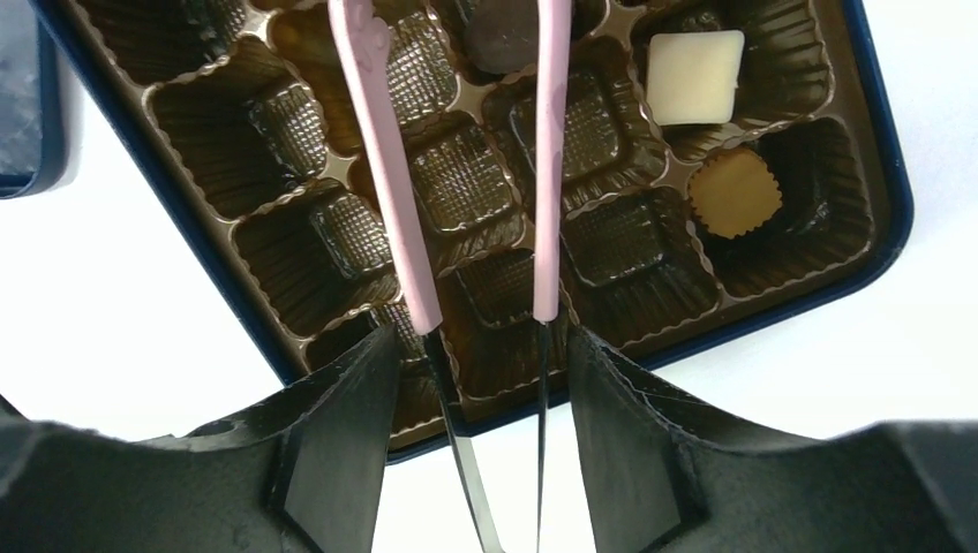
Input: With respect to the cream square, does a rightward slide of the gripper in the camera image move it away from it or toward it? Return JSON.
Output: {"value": "toward it"}
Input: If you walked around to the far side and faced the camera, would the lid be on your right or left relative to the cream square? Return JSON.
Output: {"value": "right"}
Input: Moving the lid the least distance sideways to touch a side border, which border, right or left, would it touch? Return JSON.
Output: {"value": "left"}
